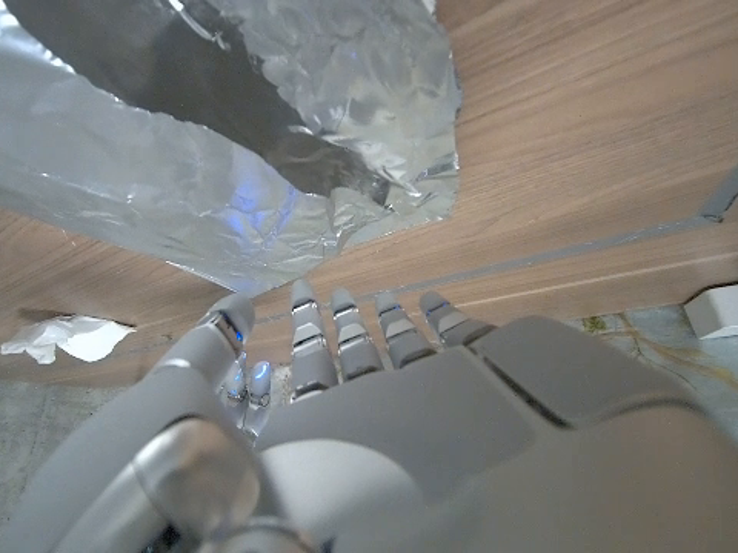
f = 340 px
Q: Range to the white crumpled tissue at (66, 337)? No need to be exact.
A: 366 millimeters.
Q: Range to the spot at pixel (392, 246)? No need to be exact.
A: 299 millimeters.
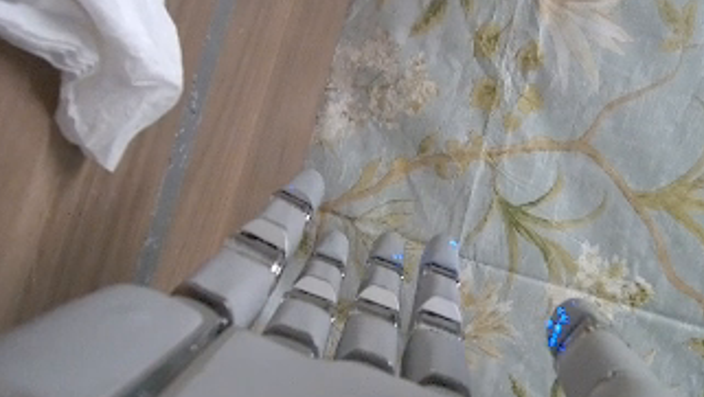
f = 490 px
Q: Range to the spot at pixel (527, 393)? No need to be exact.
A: 460 millimeters.
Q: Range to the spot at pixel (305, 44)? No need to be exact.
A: 415 millimeters.
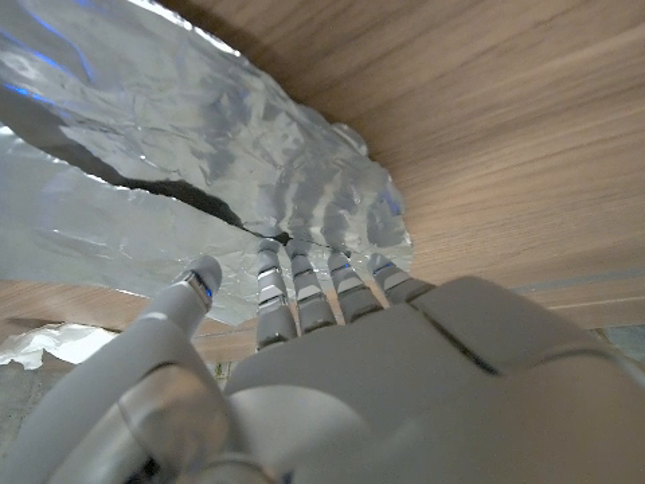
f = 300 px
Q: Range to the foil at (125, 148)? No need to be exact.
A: 106 millimeters.
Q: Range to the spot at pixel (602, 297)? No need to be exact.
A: 318 millimeters.
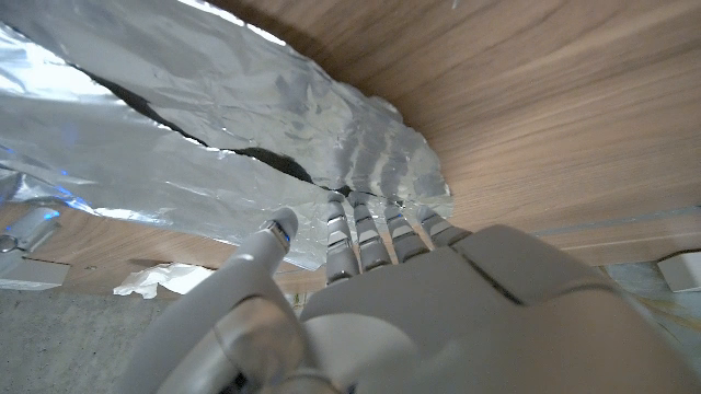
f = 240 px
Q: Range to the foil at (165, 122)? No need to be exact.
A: 116 millimeters.
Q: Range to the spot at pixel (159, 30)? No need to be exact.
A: 83 millimeters.
